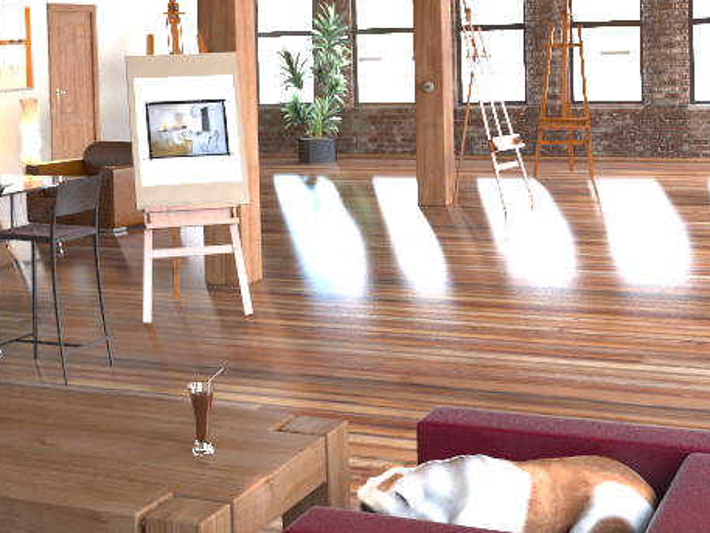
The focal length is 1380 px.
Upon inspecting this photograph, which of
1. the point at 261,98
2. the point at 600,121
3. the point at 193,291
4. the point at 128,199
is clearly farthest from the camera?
the point at 261,98

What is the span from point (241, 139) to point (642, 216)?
16.5 feet

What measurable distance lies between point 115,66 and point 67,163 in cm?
438

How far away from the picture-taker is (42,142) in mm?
15260

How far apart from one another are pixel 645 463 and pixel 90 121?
13.3 metres

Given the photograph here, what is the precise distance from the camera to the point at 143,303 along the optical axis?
26.6 feet

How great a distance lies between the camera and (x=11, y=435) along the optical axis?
12.8 ft

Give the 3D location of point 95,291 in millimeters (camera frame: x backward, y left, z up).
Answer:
(-9135, 1720, -169)

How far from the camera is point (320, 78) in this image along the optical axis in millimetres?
17875

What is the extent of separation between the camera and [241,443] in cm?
381

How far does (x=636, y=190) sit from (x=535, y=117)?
373 centimetres

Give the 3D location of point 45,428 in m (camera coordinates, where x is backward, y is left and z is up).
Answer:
(-3.97, 0.88, -0.46)

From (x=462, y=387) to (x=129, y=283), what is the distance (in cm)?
351

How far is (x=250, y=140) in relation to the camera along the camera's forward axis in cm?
923

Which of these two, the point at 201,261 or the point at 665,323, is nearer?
the point at 665,323

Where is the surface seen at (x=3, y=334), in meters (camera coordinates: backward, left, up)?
(-7.83, 2.00, -0.39)

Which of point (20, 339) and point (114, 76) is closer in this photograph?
point (20, 339)

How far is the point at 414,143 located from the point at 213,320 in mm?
10563

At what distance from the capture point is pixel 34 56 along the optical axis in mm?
15011

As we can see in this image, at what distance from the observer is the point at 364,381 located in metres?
6.71

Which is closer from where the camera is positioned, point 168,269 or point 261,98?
point 168,269

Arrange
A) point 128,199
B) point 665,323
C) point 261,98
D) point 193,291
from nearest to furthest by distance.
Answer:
point 665,323, point 193,291, point 128,199, point 261,98

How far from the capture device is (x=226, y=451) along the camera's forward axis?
12.3 feet
